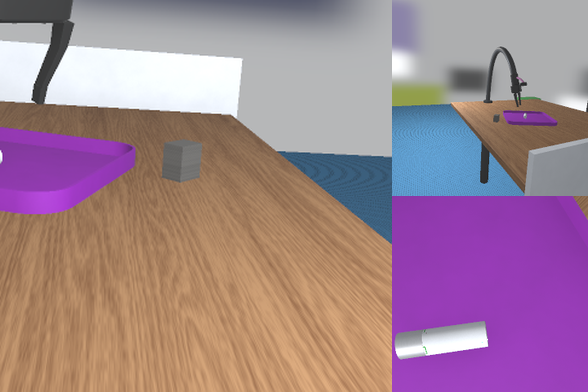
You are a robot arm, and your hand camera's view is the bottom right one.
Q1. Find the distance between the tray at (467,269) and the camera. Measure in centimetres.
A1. 23.4 cm.

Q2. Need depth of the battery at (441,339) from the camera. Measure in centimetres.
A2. 19.6 cm.

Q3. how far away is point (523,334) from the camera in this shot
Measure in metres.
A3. 0.217 m.

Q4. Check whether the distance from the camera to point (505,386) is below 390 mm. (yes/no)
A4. Yes.

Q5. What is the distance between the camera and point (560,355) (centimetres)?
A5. 21.1 cm.

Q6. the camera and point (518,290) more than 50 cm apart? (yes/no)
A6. No.

